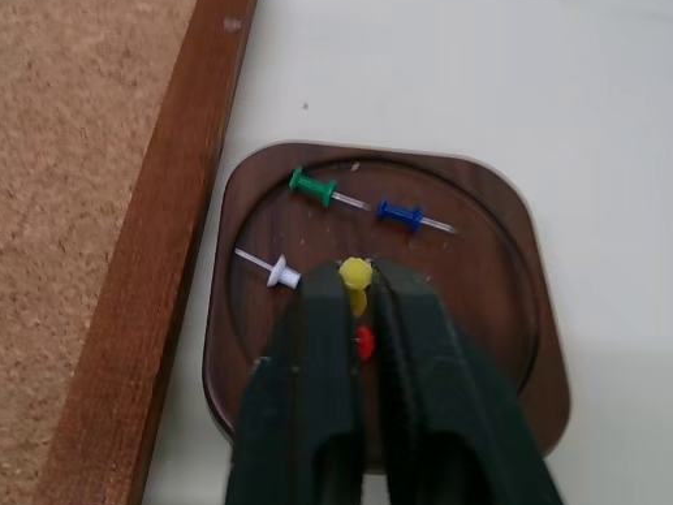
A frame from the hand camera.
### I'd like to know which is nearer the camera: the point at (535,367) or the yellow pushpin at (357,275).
The yellow pushpin at (357,275).

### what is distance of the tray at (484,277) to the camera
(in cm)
14.9 centimeters.

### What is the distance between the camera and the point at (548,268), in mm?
168 millimeters.

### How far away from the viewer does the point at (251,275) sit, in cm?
13.3 centimeters.

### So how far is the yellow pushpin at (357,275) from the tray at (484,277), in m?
0.067 meters.

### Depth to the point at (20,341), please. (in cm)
11.1 centimeters.

